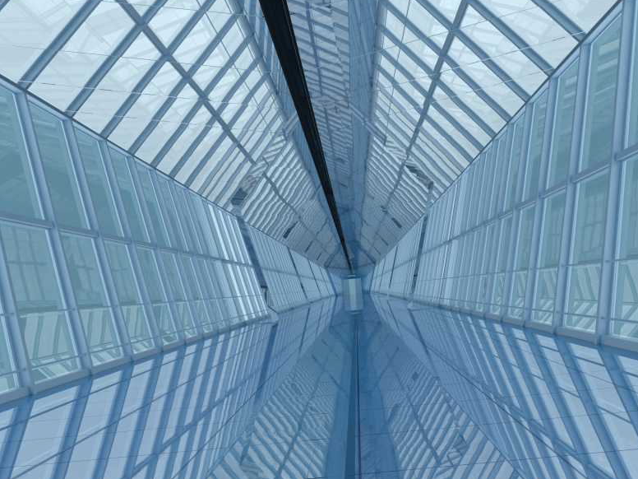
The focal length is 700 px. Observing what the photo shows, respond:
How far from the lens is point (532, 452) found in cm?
402

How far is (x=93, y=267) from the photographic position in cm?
2954

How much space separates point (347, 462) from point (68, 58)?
7.13 meters

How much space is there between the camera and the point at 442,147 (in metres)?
18.2

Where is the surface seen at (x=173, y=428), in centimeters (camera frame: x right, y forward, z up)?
(-109, 585, -135)

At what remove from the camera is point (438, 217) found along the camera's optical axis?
25599 millimetres

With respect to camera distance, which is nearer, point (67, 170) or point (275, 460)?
point (275, 460)

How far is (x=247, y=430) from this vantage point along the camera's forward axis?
548 cm

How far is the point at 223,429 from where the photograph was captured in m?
5.61

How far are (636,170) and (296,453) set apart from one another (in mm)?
28318

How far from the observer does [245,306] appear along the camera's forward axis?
2577cm

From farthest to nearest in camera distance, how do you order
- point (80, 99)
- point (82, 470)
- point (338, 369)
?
1. point (80, 99)
2. point (338, 369)
3. point (82, 470)

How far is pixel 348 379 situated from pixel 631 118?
27605 millimetres

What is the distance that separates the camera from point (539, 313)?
960 inches

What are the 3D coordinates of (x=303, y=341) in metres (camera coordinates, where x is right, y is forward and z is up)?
(-0.28, 14.44, -1.85)

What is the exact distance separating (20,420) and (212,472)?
356 centimetres

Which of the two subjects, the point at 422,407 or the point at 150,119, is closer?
the point at 422,407

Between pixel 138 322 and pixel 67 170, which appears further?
pixel 67 170

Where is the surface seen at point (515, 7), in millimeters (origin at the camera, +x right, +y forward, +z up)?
(2525, 8435, 2888)

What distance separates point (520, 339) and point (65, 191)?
26.3 m

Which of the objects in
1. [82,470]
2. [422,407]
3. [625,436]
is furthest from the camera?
[422,407]

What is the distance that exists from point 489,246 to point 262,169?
1452 cm

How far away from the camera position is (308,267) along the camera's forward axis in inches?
2520
